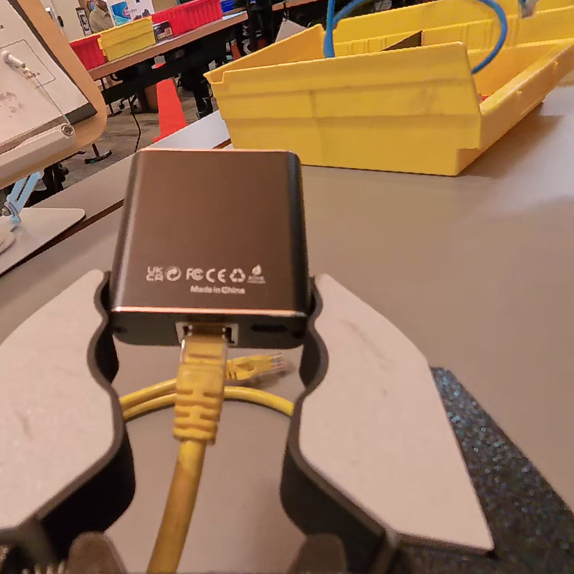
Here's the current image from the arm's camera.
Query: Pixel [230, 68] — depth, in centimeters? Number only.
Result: 51.0
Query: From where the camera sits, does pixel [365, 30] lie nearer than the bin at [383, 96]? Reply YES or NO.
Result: NO
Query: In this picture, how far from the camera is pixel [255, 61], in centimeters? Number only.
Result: 55.3
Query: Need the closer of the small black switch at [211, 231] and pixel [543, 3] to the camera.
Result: small black switch at [211, 231]
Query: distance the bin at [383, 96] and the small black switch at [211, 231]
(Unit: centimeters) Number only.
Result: 33.1
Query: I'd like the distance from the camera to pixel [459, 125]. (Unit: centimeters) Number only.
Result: 38.0
